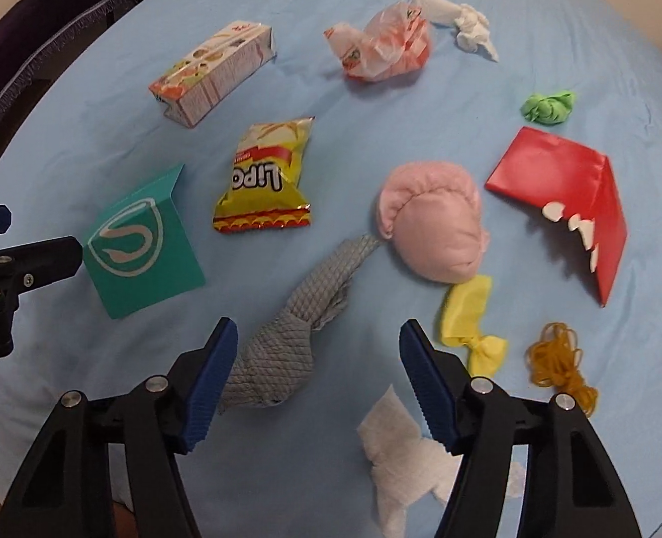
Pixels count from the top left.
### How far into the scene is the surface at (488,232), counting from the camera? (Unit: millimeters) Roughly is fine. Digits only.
172

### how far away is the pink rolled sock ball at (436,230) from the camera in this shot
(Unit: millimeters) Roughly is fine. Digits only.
149

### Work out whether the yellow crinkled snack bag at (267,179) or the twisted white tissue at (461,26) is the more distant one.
twisted white tissue

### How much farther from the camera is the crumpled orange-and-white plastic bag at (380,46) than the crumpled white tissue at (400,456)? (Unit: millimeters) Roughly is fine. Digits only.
29

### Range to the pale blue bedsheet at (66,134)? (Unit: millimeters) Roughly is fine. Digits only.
238

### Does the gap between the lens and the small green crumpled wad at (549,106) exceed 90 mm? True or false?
true

